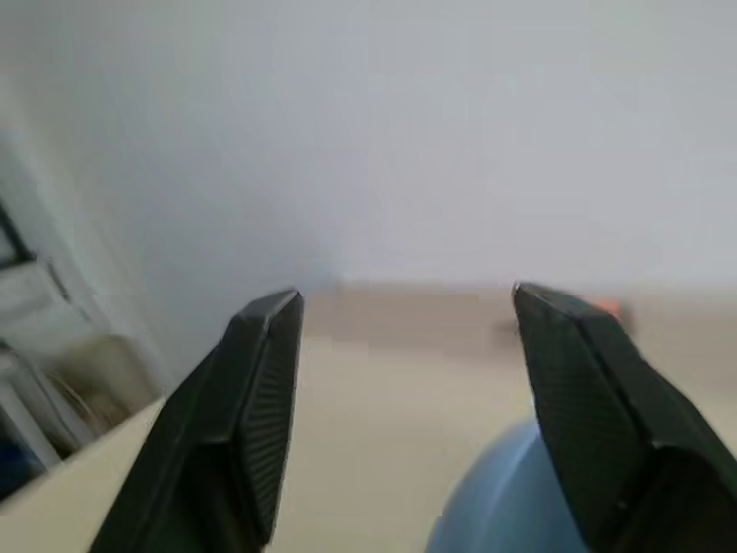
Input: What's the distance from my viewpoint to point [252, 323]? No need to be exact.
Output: approximately 7 cm
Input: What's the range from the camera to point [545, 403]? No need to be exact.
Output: approximately 8 cm
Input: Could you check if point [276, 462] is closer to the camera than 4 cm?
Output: no
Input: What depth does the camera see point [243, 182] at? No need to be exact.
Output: approximately 89 cm
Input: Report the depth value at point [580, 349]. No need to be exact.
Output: approximately 7 cm
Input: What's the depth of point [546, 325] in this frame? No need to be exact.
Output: approximately 8 cm
